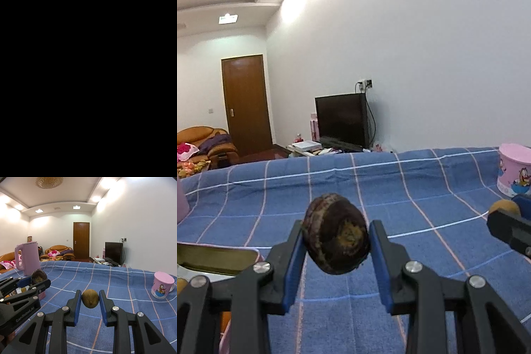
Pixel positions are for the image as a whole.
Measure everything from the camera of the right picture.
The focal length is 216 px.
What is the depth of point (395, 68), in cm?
137.6
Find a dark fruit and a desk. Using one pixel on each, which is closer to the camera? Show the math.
Dark fruit: at (335, 238), depth ≈ 10.1 cm
Desk: at (414, 185), depth ≈ 39.4 cm
Depths: 10.1 < 39.4
Closer to the camera: dark fruit
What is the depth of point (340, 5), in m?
1.619
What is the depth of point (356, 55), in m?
1.678
